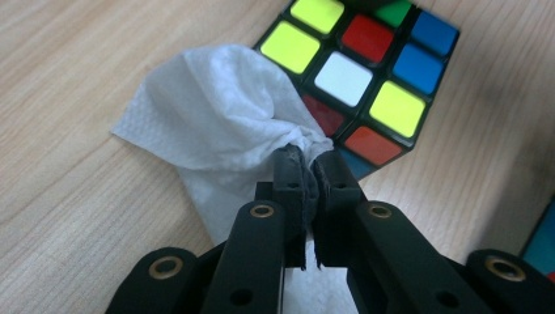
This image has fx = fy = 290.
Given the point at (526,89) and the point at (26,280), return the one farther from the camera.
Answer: point at (526,89)
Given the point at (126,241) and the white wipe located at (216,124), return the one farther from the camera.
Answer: point at (126,241)
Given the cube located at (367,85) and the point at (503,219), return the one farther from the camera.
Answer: point at (503,219)
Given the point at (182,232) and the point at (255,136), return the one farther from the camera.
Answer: point at (182,232)
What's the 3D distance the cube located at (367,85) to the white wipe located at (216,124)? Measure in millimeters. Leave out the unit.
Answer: 48
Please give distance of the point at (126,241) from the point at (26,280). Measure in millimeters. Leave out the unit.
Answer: 35
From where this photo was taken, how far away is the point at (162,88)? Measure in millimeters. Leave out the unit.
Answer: 97
